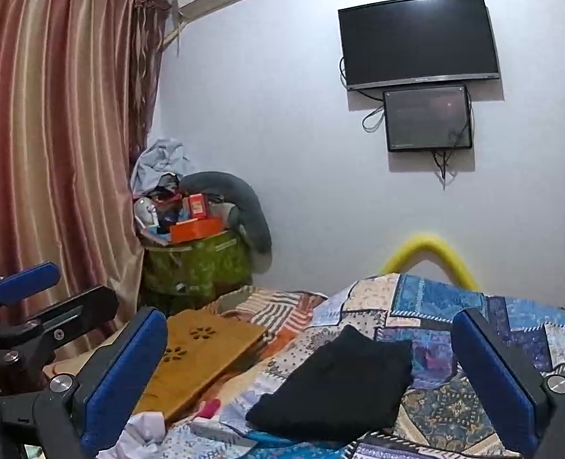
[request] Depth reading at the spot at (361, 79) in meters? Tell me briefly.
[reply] Around 1.43 meters.
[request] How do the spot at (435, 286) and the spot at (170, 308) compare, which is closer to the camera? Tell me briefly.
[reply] It's the spot at (435, 286).
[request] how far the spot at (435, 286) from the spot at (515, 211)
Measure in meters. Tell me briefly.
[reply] Roughly 0.79 meters in a straight line.
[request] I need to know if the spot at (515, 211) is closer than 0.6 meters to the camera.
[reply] no
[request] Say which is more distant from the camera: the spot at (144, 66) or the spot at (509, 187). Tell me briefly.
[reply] The spot at (144, 66) is the farther one.
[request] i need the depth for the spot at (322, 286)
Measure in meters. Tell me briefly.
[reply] About 1.86 meters.
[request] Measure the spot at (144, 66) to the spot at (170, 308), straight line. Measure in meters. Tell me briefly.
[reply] The distance is about 1.52 meters.
